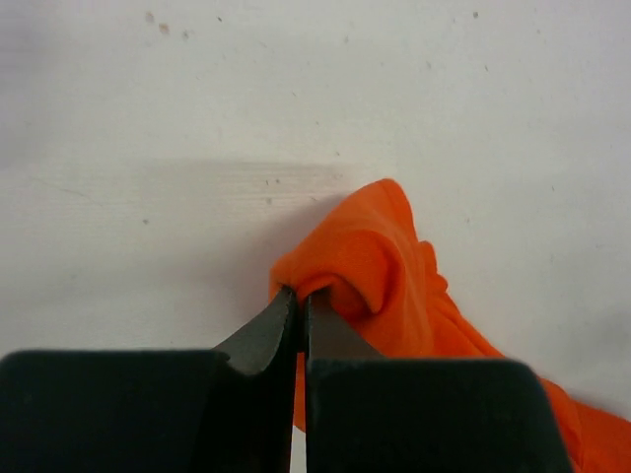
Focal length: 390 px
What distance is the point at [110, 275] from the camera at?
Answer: The camera sees the point at [110, 275] at a depth of 250 mm.
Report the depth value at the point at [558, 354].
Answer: In this image, the depth of the point at [558, 354] is roughly 365 mm.
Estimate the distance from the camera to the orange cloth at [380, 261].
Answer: As far as I can tell, the orange cloth at [380, 261] is 149 mm from the camera.
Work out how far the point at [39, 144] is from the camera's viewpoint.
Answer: In camera coordinates, the point at [39, 144] has a depth of 238 mm.
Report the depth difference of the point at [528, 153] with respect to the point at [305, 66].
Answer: Taking the point at [305, 66] as the reference, the point at [528, 153] is farther away by 64 mm.
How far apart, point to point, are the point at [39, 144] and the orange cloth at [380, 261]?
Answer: Measured point to point, the point at [39, 144] and the orange cloth at [380, 261] are 229 mm apart.
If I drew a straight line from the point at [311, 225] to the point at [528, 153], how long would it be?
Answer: From the point at [311, 225] to the point at [528, 153] it is 221 mm.
